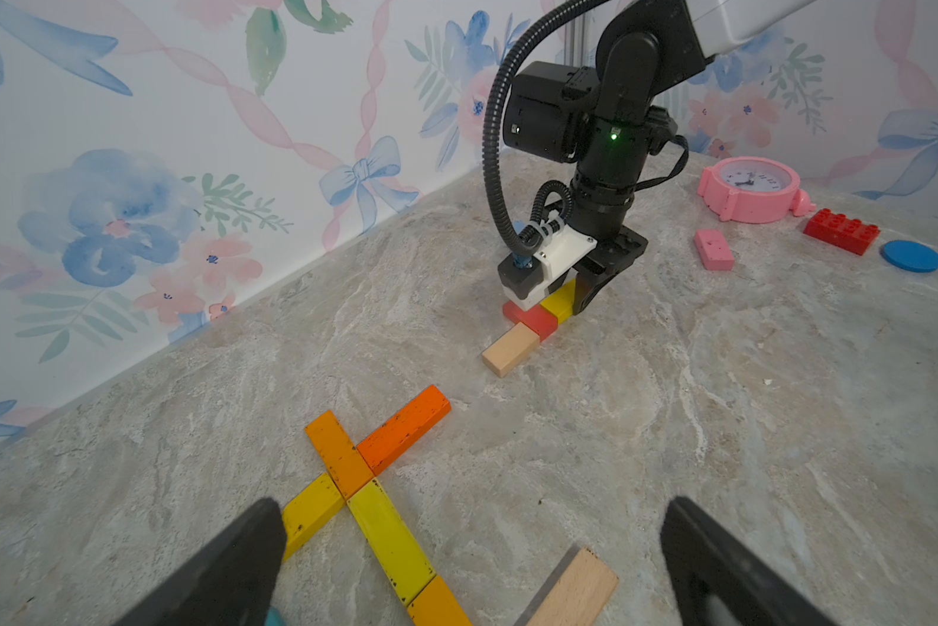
[request] State the lateral offset of the yellow block seen at (410, 573) with respect to the gripper tips. Answer in cm. Leave out the unit. Positive means right.
[reply] -4.7
[request] Point the gripper at the yellow block seen at (410, 573): going by the camera picture, up or down?
[reply] down
[request] Could you work out how far sideways the hand has to go to line up with the bare wooden rectangular block seen at (509, 351)? Answer in cm. Leave out the unit. Positive means right.
[reply] 3.5
